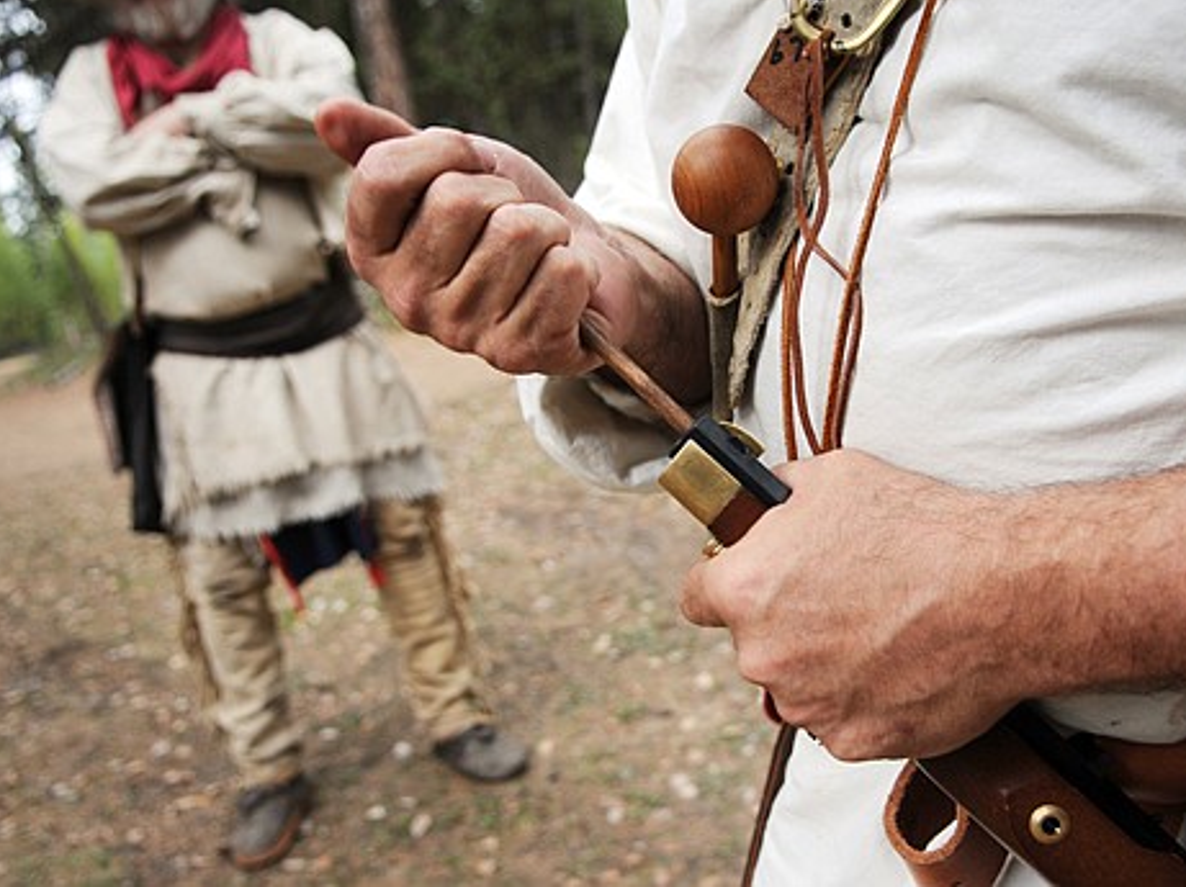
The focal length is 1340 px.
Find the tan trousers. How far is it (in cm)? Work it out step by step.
Location: (261, 659)
Opposite edges: (194, 662), (466, 613)
Size in the image = √((466 − 194)² + (662 − 613)²) = 276 px
True size ≈ 49.7 cm
Depth = focal length × true size ÷ size in the image = 1340 × 49.7 ÷ 276 = 241.3 cm
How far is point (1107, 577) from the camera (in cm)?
84.2
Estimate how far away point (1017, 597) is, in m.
0.853
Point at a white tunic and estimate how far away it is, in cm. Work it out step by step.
Location: (240, 263)
Opposite edges: (101, 47), (312, 515)
Size in the image = √((312 − 101)² + (515 − 47)²) = 513 px
True size ≈ 85.1 cm
Depth = focal length × true size ÷ size in the image = 1340 × 85.1 ÷ 513 = 222.3 cm
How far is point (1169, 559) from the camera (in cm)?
83.3
